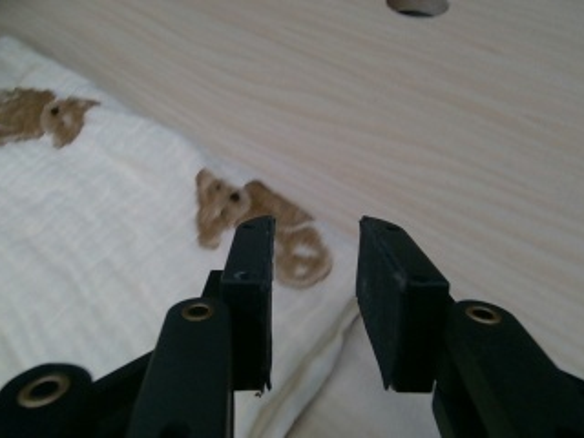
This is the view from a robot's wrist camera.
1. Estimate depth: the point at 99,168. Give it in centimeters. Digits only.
21.3
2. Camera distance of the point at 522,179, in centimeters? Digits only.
20.9
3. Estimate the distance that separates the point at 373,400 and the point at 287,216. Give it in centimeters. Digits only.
8.6
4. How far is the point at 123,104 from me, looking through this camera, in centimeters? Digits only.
24.5
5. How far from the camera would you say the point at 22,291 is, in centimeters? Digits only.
17.0
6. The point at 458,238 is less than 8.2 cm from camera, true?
no
